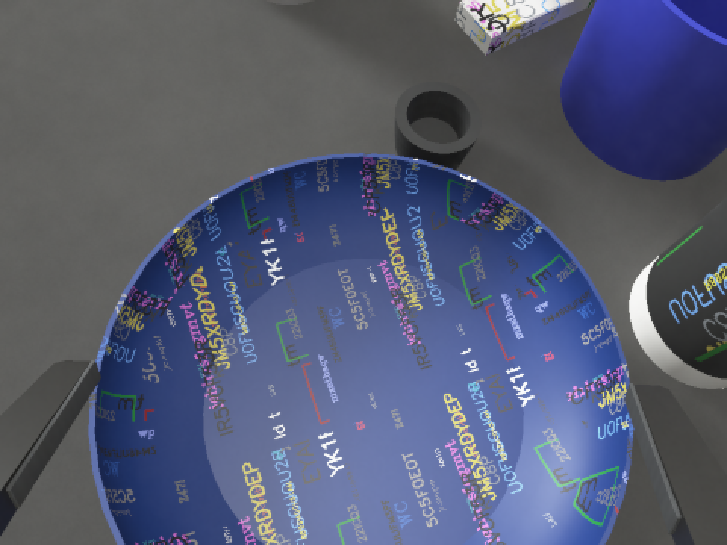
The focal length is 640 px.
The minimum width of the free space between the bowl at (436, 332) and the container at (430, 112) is 24 mm.
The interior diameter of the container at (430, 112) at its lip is 27 mm.
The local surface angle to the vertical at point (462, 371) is 90 degrees.
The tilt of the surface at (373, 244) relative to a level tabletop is 33 degrees.
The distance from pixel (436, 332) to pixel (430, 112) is 103 mm.
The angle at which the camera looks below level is 66 degrees.
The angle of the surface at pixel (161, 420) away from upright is 50 degrees.
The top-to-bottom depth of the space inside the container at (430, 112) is 16 mm.
